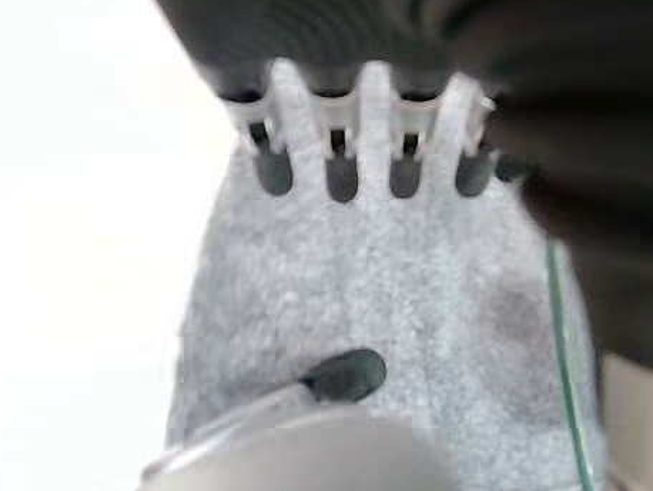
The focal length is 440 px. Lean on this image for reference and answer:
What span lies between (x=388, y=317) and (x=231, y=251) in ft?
0.823

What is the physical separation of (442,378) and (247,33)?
23.44 inches

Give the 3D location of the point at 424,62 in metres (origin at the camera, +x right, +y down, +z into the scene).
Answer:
(0.018, -0.034, 0.084)

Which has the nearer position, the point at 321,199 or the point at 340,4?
the point at 340,4

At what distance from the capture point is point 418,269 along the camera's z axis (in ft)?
2.132

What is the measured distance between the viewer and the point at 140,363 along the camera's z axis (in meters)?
0.643

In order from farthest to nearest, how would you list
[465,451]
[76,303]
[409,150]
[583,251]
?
[76,303], [465,451], [409,150], [583,251]

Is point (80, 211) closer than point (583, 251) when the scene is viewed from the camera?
No

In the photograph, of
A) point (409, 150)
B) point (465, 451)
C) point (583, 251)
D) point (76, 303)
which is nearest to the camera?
point (583, 251)

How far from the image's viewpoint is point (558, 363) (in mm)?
605

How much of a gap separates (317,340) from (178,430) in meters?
0.222

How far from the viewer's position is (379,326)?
630 mm

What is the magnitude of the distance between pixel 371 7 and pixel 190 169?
2.230 feet

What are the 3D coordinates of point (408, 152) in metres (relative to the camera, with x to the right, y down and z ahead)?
(0.028, -0.031, 0.151)

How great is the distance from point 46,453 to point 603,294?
2.444ft

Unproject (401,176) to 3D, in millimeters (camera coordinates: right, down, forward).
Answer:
(27, -25, 162)

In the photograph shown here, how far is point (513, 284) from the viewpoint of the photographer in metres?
0.638

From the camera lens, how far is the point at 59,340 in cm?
65.5

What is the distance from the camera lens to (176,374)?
2.074 ft

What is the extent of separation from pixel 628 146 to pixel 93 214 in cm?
74.5

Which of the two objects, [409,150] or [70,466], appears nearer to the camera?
[409,150]

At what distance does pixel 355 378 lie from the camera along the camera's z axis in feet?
1.907

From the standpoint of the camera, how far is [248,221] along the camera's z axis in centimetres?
69.0
